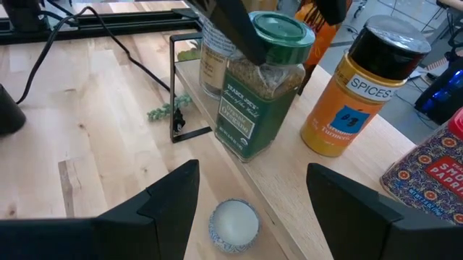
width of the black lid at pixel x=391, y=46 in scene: 42 mm
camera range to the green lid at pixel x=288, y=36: 131 mm
